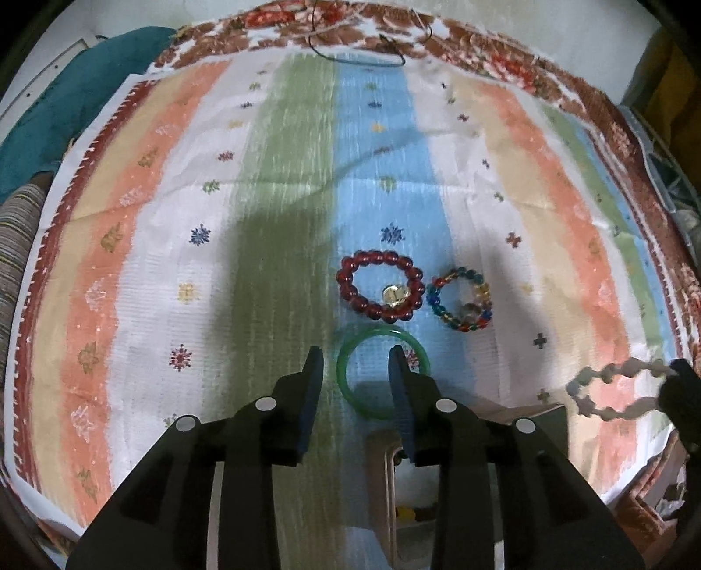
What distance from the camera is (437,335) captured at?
220mm

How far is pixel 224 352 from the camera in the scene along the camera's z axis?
19.0 cm

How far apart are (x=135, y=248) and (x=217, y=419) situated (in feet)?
0.63

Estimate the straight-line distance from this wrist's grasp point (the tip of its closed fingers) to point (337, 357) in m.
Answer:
0.07

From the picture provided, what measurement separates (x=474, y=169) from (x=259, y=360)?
32.1cm

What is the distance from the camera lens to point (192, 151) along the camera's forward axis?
26.4 cm

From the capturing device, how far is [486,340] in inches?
8.68

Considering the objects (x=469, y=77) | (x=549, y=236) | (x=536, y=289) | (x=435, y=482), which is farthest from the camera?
(x=469, y=77)

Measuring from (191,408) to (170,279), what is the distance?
0.12m

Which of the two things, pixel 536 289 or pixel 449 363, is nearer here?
pixel 449 363

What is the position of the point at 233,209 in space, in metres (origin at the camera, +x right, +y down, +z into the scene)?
(-0.120, -0.079, 0.238)

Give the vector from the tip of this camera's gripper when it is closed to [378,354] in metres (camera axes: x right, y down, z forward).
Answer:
(0.019, 0.016, 0.078)

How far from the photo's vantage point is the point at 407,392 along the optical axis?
9.1 cm

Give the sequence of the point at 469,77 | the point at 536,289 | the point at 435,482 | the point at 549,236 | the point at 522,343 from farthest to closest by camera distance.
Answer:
the point at 469,77
the point at 549,236
the point at 536,289
the point at 522,343
the point at 435,482

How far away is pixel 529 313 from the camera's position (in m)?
0.23

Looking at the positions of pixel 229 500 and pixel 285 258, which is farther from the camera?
pixel 285 258

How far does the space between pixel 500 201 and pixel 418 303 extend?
0.18 meters

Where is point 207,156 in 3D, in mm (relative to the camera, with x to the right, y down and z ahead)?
(-179, -161, 262)

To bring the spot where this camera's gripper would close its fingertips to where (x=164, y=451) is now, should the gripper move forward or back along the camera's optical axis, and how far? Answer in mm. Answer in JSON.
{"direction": "back", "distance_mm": 78}

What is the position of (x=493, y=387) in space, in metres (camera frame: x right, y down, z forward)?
(0.124, 0.087, 0.207)

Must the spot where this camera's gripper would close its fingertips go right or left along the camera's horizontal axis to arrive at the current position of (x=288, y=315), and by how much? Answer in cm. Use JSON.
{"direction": "left", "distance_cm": 5.3}

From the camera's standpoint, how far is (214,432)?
0.220 feet

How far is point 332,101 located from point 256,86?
0.14m

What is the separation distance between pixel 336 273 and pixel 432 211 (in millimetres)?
122

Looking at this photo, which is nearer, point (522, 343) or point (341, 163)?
point (522, 343)

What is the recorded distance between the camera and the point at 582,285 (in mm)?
259

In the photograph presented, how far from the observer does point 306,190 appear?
0.26 metres
